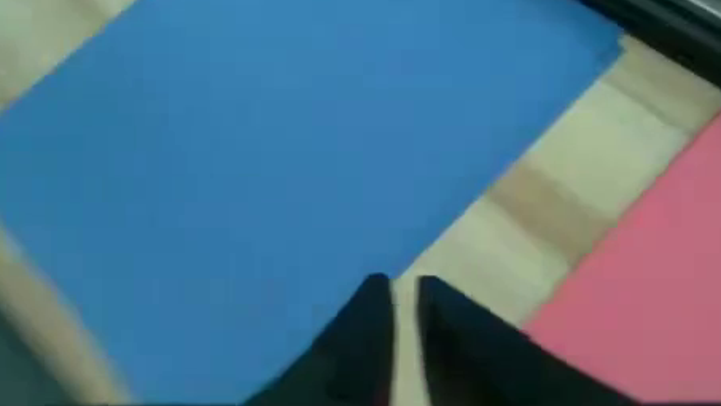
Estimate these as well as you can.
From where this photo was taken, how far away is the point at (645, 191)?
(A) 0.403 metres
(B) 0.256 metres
(B)
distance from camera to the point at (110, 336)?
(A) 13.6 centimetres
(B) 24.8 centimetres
(B)
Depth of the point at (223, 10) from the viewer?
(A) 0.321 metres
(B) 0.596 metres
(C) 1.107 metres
(A)
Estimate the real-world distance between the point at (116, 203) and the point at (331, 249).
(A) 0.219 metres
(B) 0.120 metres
(B)
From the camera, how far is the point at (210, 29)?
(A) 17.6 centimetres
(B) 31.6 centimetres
(B)
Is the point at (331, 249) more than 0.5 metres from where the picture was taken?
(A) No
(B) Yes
(A)
